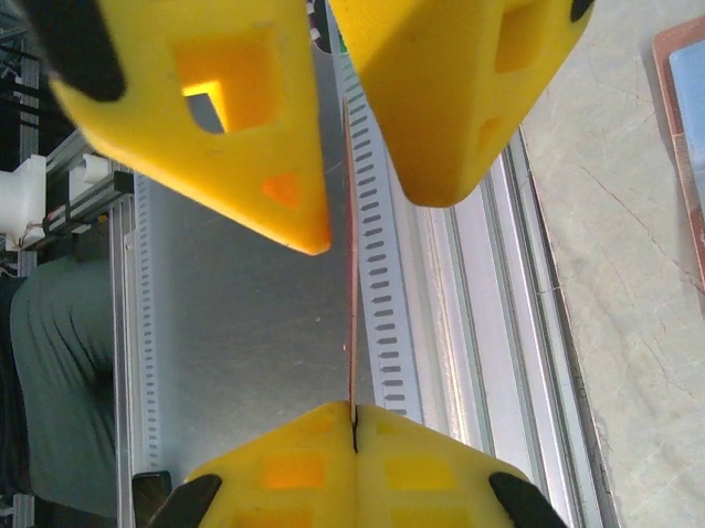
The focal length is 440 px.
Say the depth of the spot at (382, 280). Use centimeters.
34.6 centimeters.
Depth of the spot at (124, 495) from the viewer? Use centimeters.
57.9 centimeters.
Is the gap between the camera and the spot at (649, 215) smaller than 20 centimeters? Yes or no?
No.
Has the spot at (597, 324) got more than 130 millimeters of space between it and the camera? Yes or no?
Yes.
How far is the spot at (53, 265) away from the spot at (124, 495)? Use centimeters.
45.3 centimeters.
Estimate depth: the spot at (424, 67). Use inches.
2.8 inches.
